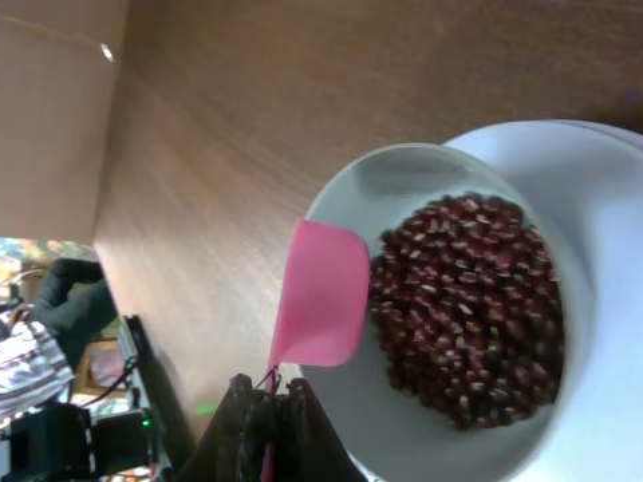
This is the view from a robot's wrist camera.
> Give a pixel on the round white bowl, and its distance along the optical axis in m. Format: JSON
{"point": [429, 151], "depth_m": 0.15}
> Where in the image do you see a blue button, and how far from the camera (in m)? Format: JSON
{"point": null, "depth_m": null}
